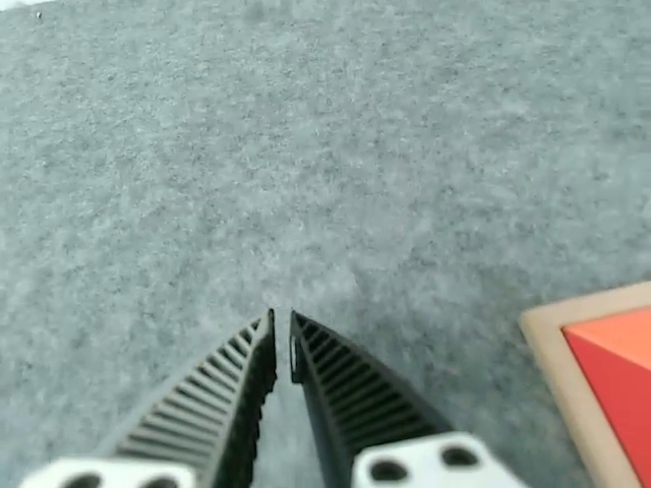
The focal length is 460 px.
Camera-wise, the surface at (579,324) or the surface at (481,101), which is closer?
surface at (579,324)

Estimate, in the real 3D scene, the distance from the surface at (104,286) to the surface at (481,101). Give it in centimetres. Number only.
19.2

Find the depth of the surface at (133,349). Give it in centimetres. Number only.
17.3

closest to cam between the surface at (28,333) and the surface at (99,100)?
surface at (28,333)

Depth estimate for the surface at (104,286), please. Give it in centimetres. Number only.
18.6

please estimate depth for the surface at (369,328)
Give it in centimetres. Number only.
17.1

